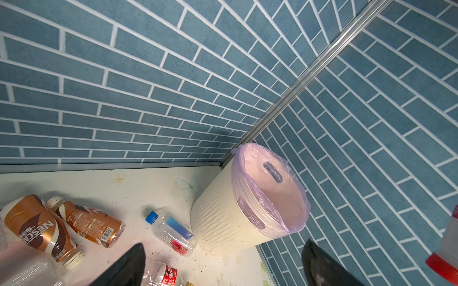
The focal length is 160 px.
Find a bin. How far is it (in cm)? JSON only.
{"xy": [252, 207], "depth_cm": 36.7}
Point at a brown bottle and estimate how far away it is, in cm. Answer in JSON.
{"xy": [34, 223], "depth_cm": 31.0}
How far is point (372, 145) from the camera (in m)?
0.486
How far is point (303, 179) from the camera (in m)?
0.624
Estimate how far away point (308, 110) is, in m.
0.611
